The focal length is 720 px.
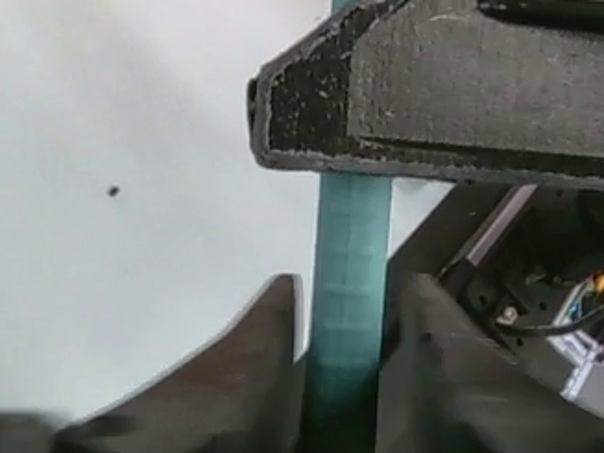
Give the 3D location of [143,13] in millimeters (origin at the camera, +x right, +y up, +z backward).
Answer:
(-103, 139, -475)

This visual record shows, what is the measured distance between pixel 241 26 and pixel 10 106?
0.170 m

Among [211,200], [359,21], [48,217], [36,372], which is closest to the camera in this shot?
[359,21]

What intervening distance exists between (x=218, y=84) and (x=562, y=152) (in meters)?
0.399

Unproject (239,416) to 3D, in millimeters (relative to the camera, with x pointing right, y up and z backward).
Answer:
(-7, -21, -80)

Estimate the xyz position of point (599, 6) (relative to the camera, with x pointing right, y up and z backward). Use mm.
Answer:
(42, 31, -97)

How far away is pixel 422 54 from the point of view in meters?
0.099

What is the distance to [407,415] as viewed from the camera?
44.7 centimetres

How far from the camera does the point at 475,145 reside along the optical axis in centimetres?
10.1

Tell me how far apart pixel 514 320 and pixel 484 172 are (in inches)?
16.89

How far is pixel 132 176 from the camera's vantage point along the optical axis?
0.429 metres

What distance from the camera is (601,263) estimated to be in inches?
20.09

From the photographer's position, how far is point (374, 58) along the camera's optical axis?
98mm

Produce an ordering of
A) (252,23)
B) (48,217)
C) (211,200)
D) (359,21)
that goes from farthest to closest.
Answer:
(252,23) > (211,200) > (48,217) > (359,21)

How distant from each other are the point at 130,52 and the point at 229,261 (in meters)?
0.147

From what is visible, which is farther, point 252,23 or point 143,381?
point 252,23

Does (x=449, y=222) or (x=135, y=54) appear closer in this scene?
(x=135, y=54)

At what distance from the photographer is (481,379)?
3.50 inches

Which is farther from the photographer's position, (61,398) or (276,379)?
(61,398)

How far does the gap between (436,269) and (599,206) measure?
120 mm

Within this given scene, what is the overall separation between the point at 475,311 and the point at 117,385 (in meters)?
0.245

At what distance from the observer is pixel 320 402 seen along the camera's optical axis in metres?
0.115

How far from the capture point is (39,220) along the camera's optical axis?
0.395m
